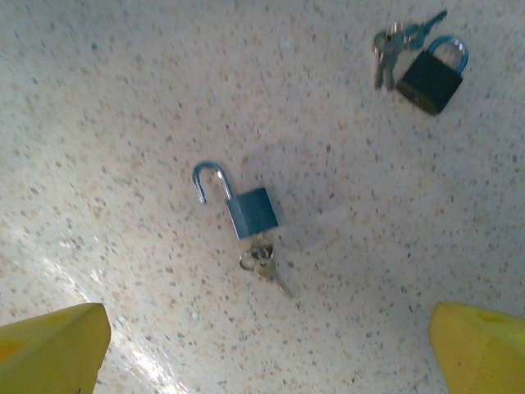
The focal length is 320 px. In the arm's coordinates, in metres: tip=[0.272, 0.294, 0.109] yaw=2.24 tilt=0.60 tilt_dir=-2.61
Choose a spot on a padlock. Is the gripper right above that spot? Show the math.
Padlock: pixel (429, 84)
Where the gripper would land: (252, 281)
Error right in the image ≈ 0.107 m
Error up in the image ≈ 0.116 m
Image right, in the arm's axes = (cos(yaw), sin(yaw)) = (cos(2.24), sin(2.24)) = (-0.620, 0.784)
Image up, in the arm's axes = (-sin(yaw), cos(yaw)) = (-0.784, -0.620)
Move = error right × image right + error up × image up = 0.107 × (-0.620, 0.784) + 0.116 × (-0.784, -0.620) = (-0.157, 0.012) m
Target = tip + move = (0.272, 0.294) + (-0.157, 0.012) = (0.115, 0.306) m
Length of the move = √((-0.157)² + 0.012²) = 0.157 m
Lined up (within 0.02 m)? 0.157 ≥ 0.02, so no
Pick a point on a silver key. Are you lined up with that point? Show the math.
Silver key: pixel (389, 45)
Where the gripper would land: (252, 281)
Error right in the image ≈ 0.089 m
Error up in the image ≈ 0.146 m
Image right, in the arm's axes = (cos(yaw), sin(yaw)) = (cos(2.24), sin(2.24)) = (-0.620, 0.784)
Image up, in the arm's axes = (-sin(yaw), cos(yaw)) = (-0.784, -0.620)
Move = error right × image right + error up × image up = 0.089 × (-0.620, 0.784) + 0.146 × (-0.784, -0.620) = (-0.170, -0.021) m
Target = tip + move = (0.272, 0.294) + (-0.170, -0.021) = (0.102, 0.273) m
Length of the move = √((-0.170)² + (-0.021)²) = 0.171 m
Lined up (within 0.02 m)? 0.171 ≥ 0.02, so no
